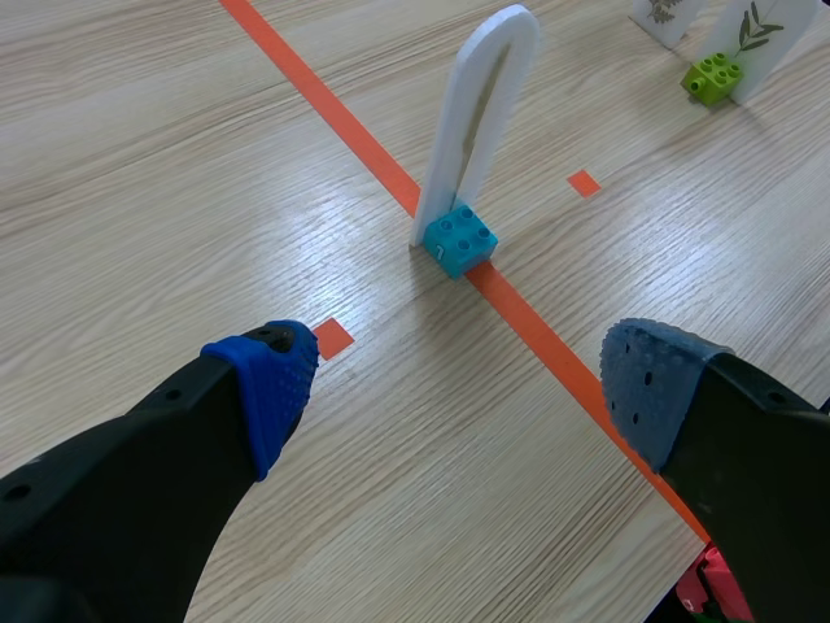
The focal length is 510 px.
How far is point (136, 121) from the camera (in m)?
0.33
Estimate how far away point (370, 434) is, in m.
0.26
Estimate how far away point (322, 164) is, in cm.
33.4
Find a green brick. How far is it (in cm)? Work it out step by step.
Position in the image: (713, 73)
Edge pixels: (693, 97), (729, 61)
Apparent size = sqrt((729 - 693)^2 + (97 - 61)^2) = 51 px
Real size ≈ 4.2 cm
Depth = focal length * real size / apparent size = 510 * 4.2 / 51 = 42.0 cm
